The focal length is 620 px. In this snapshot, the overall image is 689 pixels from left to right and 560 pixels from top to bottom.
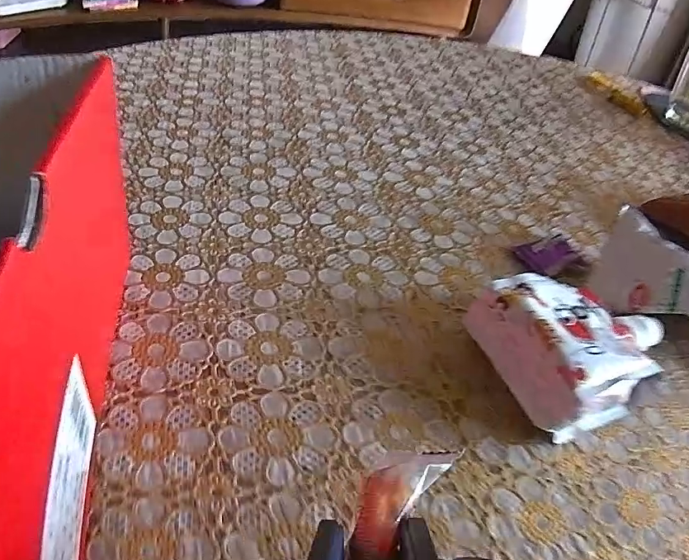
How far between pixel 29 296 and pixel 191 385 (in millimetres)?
108

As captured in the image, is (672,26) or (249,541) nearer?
(249,541)

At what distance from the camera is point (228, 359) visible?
0.260 m

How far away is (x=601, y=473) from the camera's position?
24.0 centimetres

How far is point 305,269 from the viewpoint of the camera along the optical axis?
12.11 inches

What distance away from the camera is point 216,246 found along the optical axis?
1.023ft

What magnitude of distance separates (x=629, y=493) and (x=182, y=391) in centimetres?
19.5

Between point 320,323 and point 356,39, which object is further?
point 356,39

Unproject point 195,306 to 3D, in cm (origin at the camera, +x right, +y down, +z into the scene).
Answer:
(-6.9, 1.1, 28.0)

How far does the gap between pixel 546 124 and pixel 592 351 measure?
0.300 metres

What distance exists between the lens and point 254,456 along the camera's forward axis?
0.226m

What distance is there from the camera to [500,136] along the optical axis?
1.479 ft

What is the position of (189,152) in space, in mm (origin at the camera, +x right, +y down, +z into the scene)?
(-96, -82, 376)

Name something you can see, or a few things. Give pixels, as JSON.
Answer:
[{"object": "small clear-wrapped snack", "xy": [382, 515]}]

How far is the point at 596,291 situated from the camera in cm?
31.8

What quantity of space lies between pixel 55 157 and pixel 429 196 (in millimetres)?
247

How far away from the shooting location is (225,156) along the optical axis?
0.376 m

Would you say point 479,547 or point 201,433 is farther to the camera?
point 201,433
